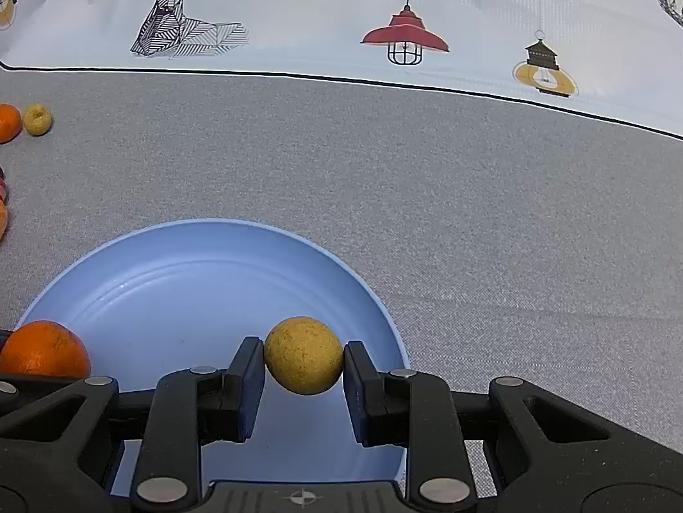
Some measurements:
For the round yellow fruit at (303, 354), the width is 2.4 centimeters.
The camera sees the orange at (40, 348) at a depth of 15.3 centimeters.
